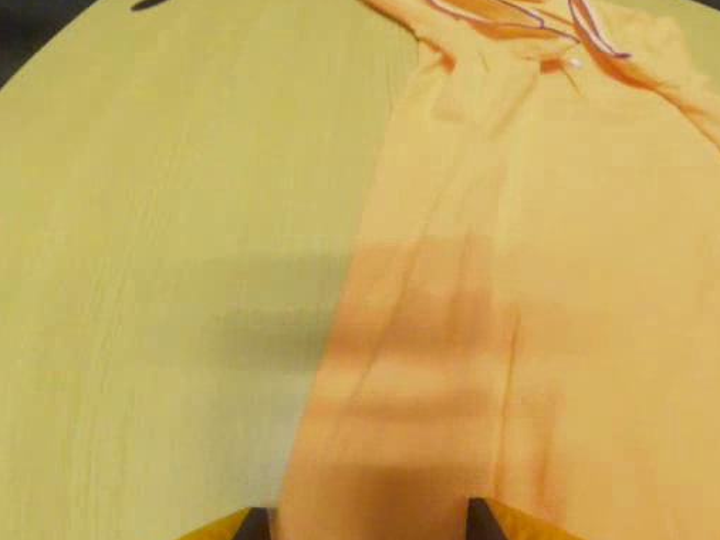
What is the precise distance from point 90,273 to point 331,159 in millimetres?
145

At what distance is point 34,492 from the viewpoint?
0.497 feet

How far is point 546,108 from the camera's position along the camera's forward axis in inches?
9.60

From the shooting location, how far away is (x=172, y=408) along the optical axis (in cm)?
17.1

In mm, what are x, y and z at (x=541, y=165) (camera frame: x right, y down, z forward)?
(94, -64, 219)

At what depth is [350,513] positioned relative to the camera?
0.14 metres

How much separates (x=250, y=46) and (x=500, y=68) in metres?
0.20

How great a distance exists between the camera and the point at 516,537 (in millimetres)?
104

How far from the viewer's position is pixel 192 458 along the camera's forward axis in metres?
0.16

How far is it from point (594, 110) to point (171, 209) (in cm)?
25.9

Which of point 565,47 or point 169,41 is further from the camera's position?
point 169,41

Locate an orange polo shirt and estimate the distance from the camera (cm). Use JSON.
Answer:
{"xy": [591, 270], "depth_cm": 18.5}

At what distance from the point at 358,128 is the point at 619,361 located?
189 mm

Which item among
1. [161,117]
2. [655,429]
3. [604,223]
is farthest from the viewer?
[161,117]

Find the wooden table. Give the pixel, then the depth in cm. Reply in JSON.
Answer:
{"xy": [94, 270], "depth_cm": 21.3}

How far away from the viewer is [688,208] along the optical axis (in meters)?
0.20

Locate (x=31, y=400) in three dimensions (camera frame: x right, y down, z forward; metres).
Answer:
(-0.167, 0.068, 0.177)

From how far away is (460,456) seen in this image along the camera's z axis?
0.484ft
